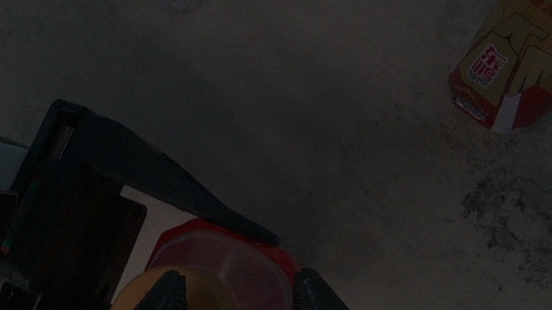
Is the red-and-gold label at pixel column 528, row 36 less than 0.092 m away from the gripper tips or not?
No
